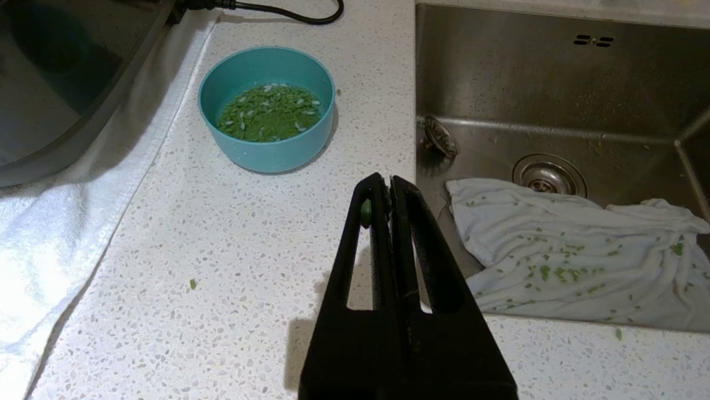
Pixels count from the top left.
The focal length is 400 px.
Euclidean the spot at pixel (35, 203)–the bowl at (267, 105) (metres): 0.187
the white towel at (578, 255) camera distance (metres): 0.489
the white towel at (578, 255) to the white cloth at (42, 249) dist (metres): 0.535
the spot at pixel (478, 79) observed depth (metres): 0.542
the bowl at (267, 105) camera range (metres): 0.350
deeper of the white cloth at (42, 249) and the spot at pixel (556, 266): spot at pixel (556, 266)
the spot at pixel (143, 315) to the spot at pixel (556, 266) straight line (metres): 0.438
